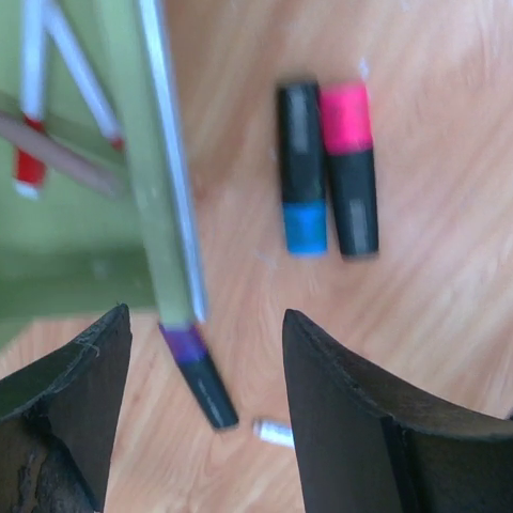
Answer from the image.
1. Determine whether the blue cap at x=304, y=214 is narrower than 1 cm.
no
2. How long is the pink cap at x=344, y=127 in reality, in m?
approximately 0.038 m
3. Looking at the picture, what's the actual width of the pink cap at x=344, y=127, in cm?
approximately 2.5 cm
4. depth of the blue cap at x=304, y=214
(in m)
approximately 0.285 m
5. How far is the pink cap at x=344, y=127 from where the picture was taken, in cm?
approximately 26.3 cm
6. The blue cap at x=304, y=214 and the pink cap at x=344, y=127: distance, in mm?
approximately 56 mm
